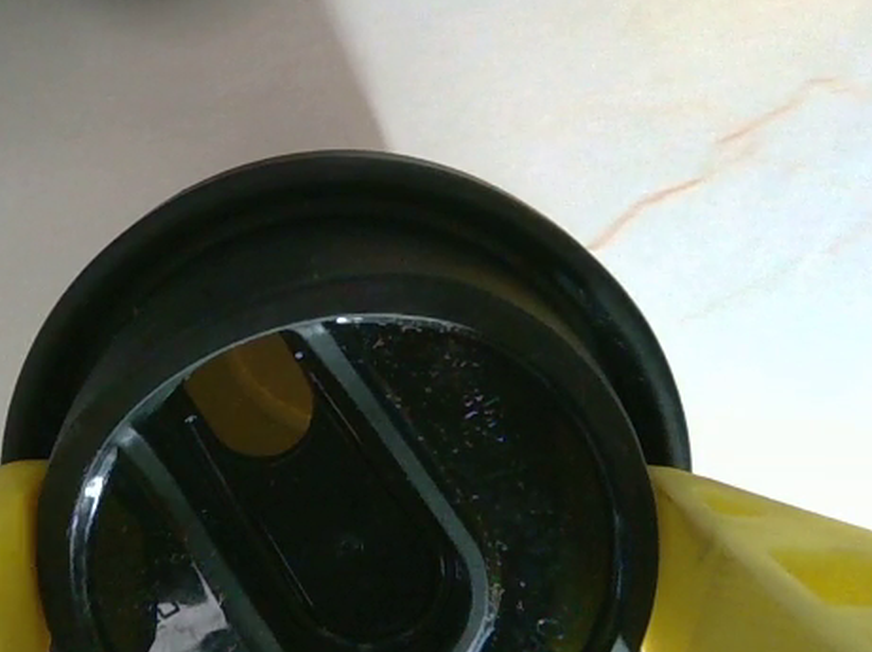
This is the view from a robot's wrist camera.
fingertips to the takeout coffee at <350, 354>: Right 0.0 centimeters; up 2.4 centimeters; back 0.1 centimeters.
